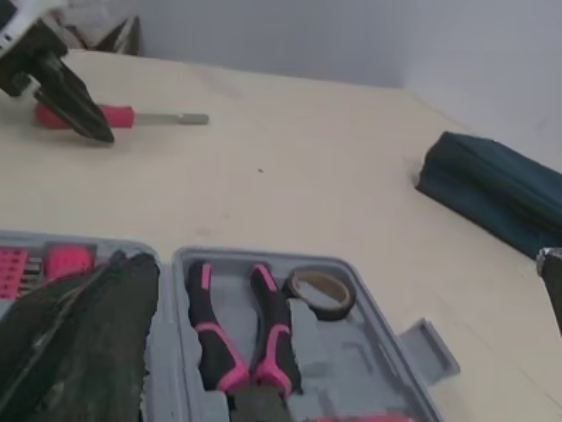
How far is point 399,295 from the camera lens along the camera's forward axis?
0.40 meters

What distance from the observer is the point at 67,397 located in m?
0.07

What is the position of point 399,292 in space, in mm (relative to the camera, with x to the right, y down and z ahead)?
(87, 59, 406)

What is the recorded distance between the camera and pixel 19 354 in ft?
0.21

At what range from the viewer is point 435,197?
59.1cm

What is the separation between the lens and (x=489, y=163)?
1.833 feet

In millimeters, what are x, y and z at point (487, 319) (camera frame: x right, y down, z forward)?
(152, 80, 404)

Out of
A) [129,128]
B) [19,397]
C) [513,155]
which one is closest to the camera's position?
[19,397]

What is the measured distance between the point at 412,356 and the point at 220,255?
0.13 m

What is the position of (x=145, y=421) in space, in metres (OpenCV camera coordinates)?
(-0.055, 0.086, 0.233)

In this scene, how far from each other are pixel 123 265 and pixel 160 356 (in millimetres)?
184

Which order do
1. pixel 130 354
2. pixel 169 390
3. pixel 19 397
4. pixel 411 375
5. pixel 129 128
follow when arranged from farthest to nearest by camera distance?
pixel 129 128 → pixel 411 375 → pixel 169 390 → pixel 130 354 → pixel 19 397

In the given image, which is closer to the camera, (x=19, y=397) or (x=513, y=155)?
(x=19, y=397)

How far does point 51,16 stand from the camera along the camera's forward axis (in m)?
0.45

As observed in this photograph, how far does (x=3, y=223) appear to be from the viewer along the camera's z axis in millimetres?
355

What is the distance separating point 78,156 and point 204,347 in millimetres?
239

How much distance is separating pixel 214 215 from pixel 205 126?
0.618ft

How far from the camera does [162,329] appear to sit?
0.910 feet

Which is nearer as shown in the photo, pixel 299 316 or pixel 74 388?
pixel 74 388

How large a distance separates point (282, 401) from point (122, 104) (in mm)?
402

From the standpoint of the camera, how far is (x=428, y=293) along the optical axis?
1.362 ft

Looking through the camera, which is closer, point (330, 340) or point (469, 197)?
point (330, 340)

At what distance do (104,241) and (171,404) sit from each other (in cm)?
12.1
